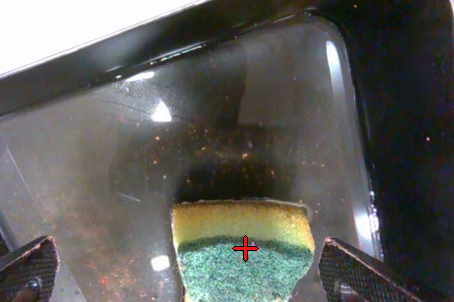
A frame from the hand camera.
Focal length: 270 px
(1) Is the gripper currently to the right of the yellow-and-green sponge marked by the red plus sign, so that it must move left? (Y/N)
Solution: N
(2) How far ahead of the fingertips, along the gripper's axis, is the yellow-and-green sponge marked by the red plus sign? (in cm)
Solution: 0.8 centimeters
